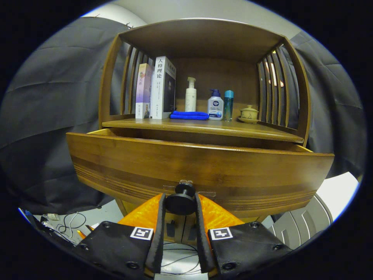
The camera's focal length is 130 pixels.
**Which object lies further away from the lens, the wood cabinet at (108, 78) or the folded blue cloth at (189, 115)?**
The folded blue cloth.

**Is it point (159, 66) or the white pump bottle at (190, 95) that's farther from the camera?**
The white pump bottle at (190, 95).

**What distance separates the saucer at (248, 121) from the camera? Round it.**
47 centimeters.

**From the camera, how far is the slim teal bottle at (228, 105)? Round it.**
49 centimeters.

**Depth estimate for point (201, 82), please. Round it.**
57 centimeters.

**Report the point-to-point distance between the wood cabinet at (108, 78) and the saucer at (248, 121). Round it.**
54 centimeters.

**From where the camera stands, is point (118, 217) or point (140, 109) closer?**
Point (140, 109).

